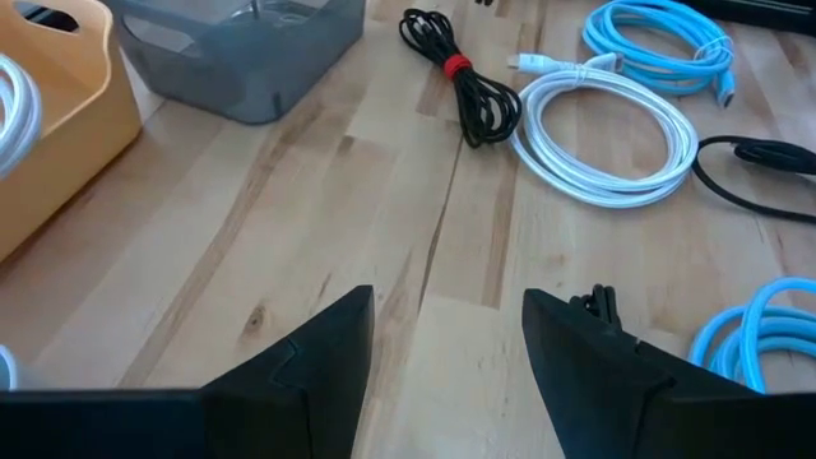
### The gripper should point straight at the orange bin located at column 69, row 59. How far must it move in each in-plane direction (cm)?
Left 25.2 centimetres / up 7.2 centimetres

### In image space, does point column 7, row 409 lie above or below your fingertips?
Below

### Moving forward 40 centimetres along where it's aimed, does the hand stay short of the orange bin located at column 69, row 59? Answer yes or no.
No

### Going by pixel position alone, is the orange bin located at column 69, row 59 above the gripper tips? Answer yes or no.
Yes

